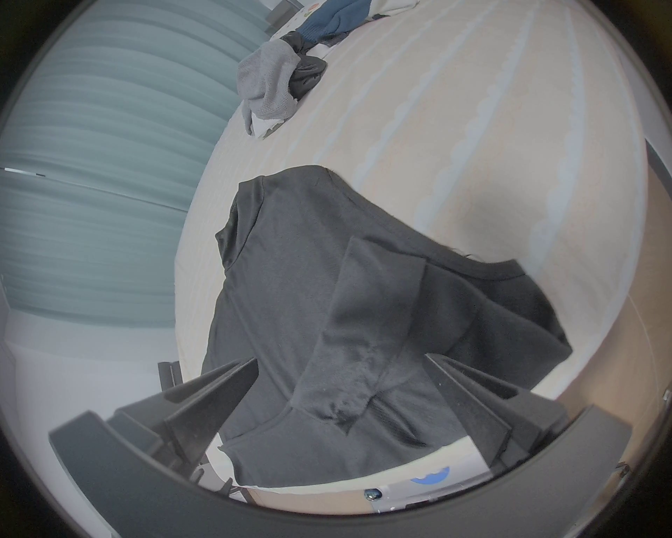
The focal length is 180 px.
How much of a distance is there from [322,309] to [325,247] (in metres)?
0.06

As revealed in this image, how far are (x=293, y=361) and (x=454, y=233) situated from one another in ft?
0.61

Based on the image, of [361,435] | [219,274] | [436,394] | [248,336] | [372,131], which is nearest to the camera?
[436,394]

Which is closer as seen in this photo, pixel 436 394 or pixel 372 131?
pixel 436 394

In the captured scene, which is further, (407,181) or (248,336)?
(248,336)

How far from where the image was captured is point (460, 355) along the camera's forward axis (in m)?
0.09

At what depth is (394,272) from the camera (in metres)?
0.13

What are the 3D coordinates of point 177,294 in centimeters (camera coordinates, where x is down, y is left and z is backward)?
(15.1, 95.3, -86.9)

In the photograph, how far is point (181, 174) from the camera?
3.283ft

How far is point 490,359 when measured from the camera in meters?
0.08

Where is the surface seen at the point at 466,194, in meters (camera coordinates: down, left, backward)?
(-0.052, -0.091, -0.105)

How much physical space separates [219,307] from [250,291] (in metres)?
0.14

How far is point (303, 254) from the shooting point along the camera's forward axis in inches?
7.23

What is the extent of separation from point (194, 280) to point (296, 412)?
60.6 centimetres

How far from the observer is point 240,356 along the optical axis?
244 mm

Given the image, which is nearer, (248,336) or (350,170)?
(350,170)

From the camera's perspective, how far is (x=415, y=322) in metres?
0.11

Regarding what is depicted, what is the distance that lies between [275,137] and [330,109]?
138 mm

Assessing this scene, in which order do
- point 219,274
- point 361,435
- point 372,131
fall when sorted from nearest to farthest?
point 361,435, point 372,131, point 219,274

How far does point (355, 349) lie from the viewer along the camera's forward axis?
130 millimetres

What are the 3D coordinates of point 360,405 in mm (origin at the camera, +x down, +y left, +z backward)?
(104, -19, -118)

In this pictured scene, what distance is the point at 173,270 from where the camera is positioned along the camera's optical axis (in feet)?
4.76

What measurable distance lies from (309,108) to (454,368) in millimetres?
370
